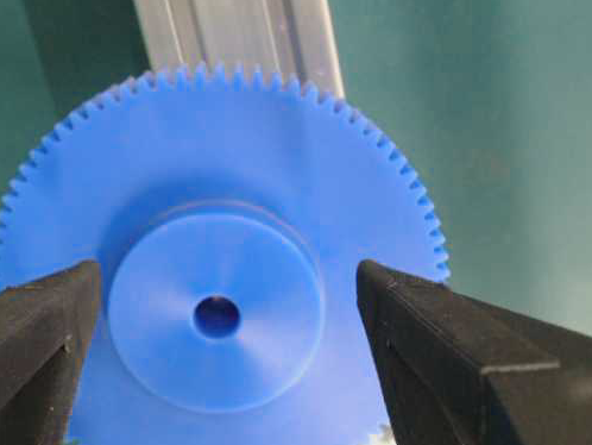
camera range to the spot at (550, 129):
10.5 inches
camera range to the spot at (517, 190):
10.8 inches
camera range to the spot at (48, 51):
10.1 inches
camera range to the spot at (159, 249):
6.6 inches
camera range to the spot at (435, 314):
4.8 inches
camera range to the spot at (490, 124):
10.5 inches
